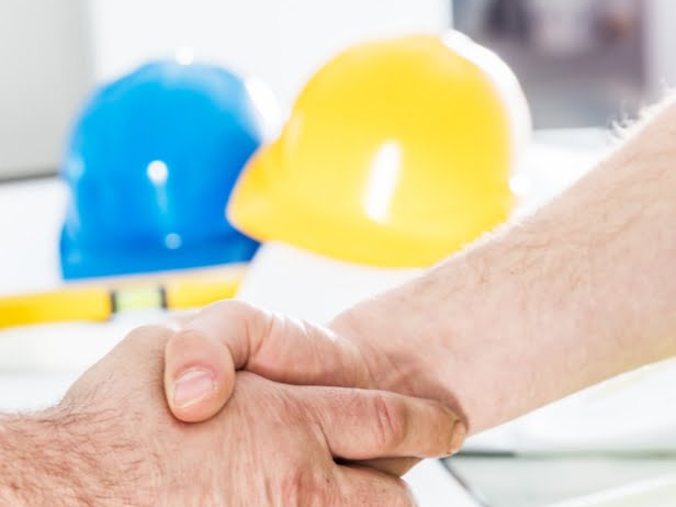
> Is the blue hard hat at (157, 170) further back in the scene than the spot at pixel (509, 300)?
Yep
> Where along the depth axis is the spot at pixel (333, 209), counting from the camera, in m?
1.50m
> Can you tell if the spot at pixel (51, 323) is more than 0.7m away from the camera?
Yep
